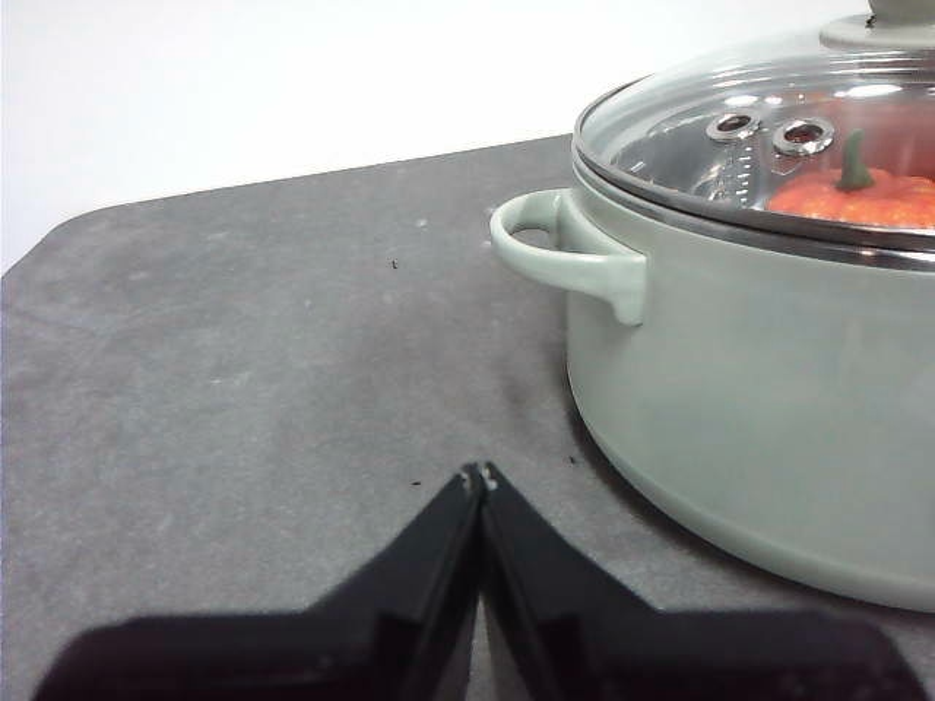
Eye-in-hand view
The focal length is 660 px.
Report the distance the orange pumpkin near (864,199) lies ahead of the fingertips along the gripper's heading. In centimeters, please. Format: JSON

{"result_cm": 14.6}

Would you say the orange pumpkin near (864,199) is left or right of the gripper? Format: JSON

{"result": "right"}

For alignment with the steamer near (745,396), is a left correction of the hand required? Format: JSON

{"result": false}

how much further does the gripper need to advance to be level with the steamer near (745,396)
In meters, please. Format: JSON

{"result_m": 0.060}

